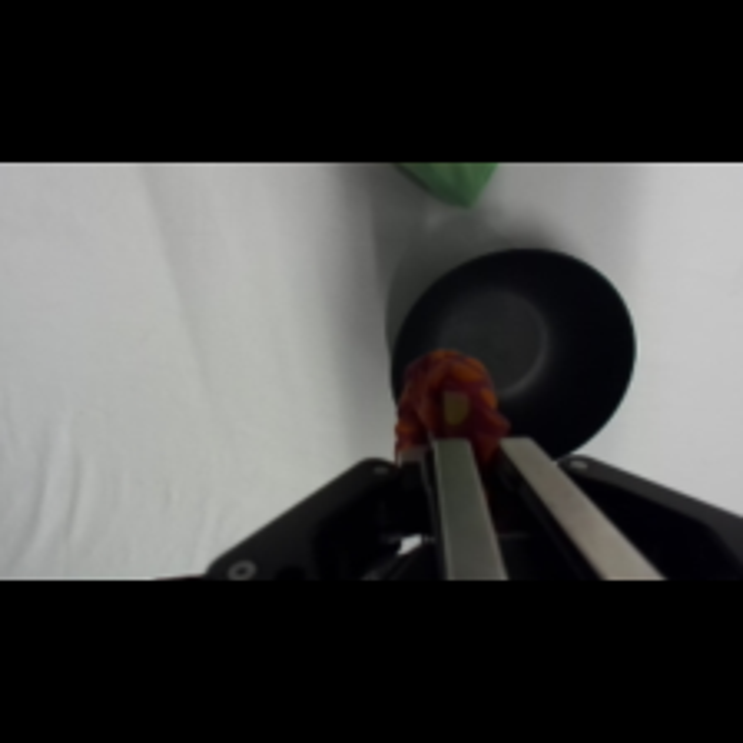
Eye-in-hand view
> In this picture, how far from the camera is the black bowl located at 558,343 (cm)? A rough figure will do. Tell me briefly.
The black bowl located at 558,343 sits about 34 cm away.
